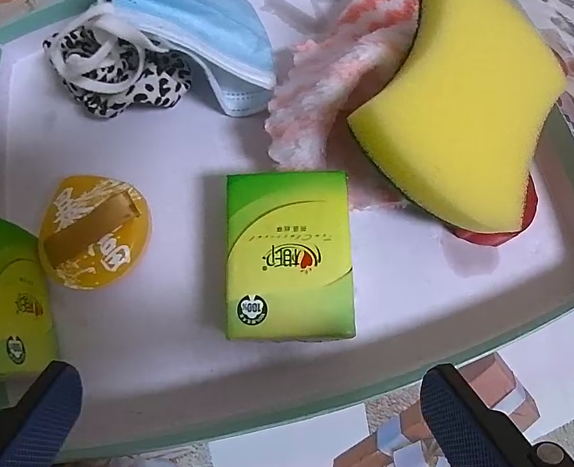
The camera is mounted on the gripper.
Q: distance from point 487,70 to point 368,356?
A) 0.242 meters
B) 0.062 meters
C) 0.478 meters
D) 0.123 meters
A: D) 0.123 meters
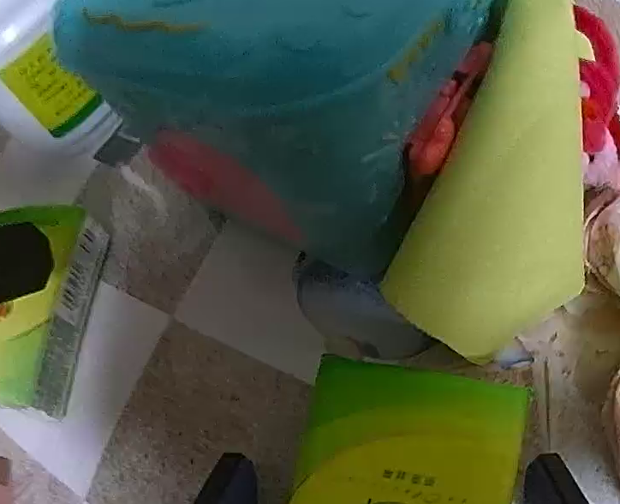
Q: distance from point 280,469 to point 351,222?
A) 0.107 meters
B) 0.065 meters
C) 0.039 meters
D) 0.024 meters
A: B) 0.065 meters
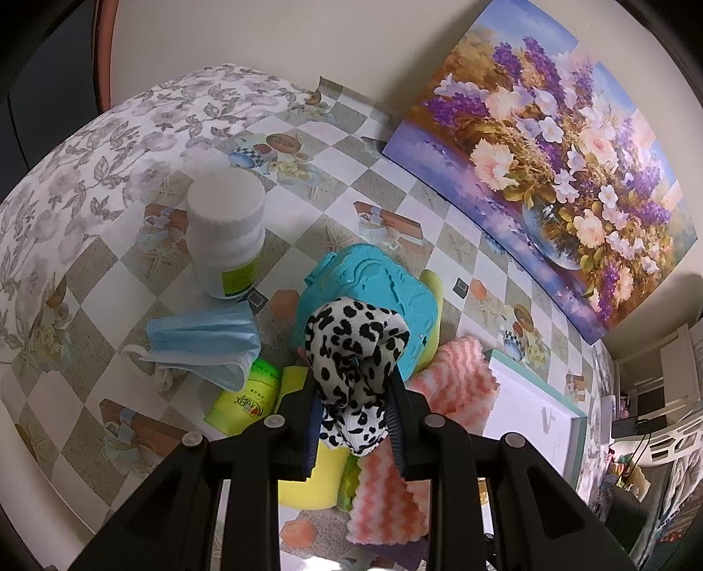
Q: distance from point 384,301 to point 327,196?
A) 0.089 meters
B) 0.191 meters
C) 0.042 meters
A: B) 0.191 meters
